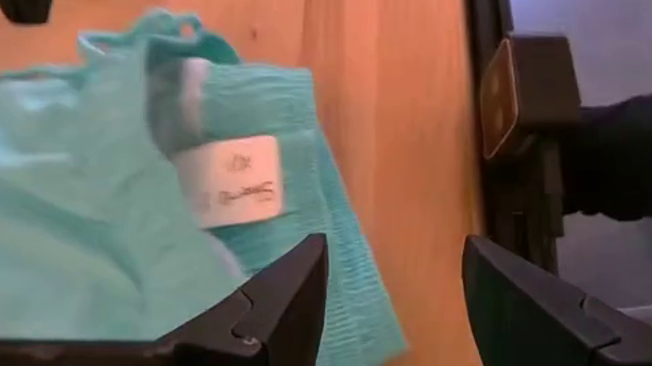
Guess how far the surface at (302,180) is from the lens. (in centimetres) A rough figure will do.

around 22 cm

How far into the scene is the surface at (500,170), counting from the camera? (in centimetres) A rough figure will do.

around 21 cm

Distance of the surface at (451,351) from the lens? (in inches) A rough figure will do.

around 7 in

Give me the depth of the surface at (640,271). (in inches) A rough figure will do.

around 31 in

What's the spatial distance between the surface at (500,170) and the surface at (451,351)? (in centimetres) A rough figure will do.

around 9 cm

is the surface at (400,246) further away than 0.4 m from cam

no

